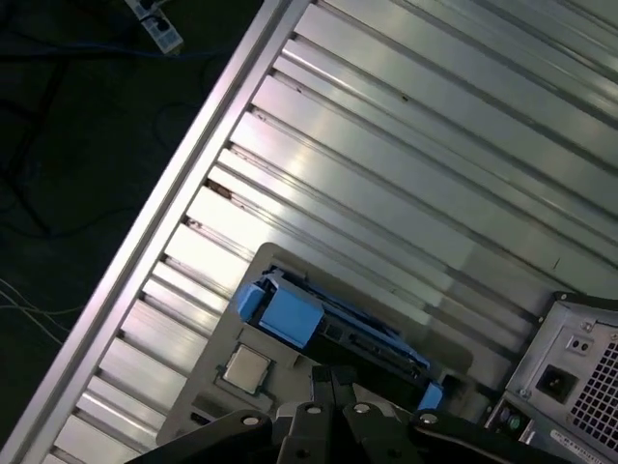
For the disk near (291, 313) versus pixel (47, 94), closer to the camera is the disk near (291, 313).
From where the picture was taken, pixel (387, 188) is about 36 cm away.
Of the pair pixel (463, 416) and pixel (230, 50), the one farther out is pixel (230, 50).
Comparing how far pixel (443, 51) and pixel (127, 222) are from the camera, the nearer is pixel (443, 51).
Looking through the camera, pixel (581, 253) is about 36 cm away.
